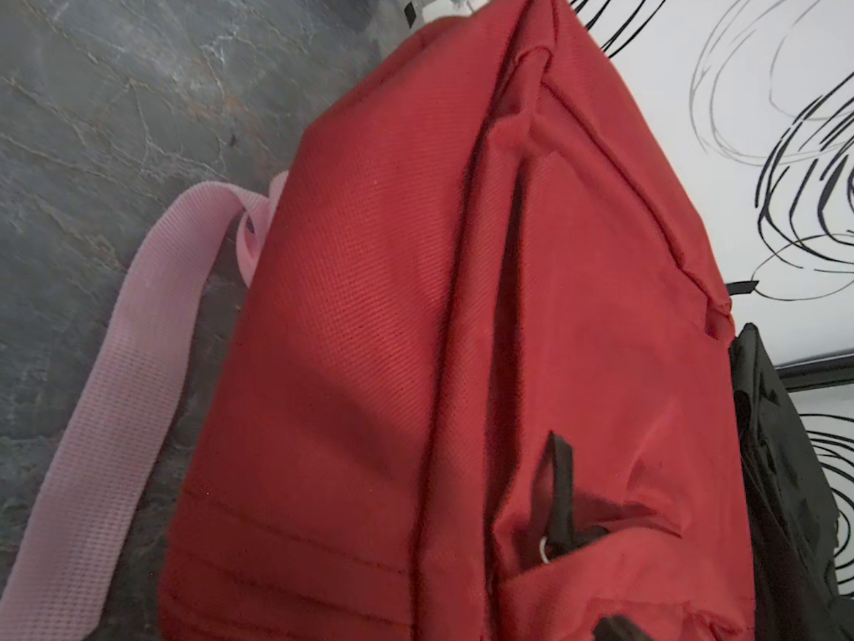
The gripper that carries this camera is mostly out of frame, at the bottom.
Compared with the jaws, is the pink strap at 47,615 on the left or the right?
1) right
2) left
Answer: 2)
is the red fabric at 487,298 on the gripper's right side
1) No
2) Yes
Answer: 2)
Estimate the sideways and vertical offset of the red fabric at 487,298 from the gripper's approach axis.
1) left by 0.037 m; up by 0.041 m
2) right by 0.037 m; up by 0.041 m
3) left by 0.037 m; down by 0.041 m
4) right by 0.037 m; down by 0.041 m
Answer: 2)
